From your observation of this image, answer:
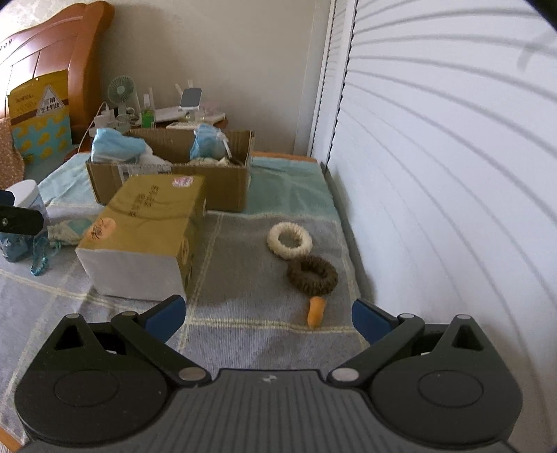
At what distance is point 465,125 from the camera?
119 mm

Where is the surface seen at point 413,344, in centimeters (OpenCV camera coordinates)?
(5.0, 3.6, 7.5)

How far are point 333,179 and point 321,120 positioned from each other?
0.459m

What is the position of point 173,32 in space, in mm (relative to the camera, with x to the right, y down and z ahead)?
(-363, -784, 704)

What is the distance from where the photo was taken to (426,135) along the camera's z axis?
0.545 ft

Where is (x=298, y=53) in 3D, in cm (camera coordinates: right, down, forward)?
(10.6, -67.8, 76.6)

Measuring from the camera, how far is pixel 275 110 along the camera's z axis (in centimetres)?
91.7

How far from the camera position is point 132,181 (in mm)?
255

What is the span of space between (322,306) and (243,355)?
0.079 metres

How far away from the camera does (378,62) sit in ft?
0.807

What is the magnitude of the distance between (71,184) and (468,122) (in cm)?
54.7

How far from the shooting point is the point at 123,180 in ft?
0.955

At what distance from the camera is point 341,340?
0.647ft

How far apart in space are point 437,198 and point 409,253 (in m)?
0.054

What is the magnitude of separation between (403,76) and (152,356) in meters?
0.283

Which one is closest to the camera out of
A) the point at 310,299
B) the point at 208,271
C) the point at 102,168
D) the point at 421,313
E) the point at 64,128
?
the point at 421,313

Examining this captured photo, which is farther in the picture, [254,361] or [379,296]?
[379,296]

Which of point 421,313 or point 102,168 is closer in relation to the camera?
point 421,313

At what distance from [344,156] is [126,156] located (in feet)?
1.093

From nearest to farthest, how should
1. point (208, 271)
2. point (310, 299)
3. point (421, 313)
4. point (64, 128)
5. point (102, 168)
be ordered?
point (421, 313), point (310, 299), point (208, 271), point (102, 168), point (64, 128)

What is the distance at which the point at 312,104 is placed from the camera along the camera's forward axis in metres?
0.870

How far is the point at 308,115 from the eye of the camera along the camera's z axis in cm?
90.3
